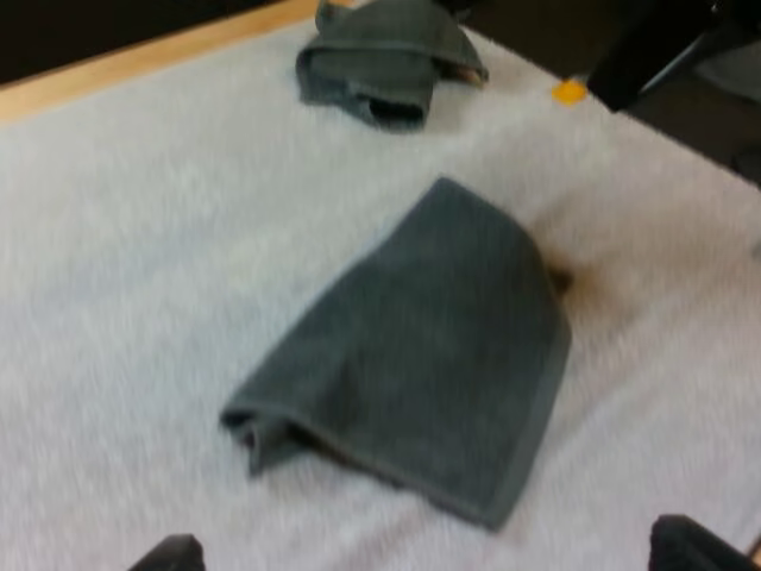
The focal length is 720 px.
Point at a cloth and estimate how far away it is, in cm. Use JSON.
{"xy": [376, 60], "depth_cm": 64.1}
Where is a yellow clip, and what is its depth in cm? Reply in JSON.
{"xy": [572, 89], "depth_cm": 68.5}
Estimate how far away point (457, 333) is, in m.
0.446
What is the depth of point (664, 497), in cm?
41.4
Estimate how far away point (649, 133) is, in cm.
64.7
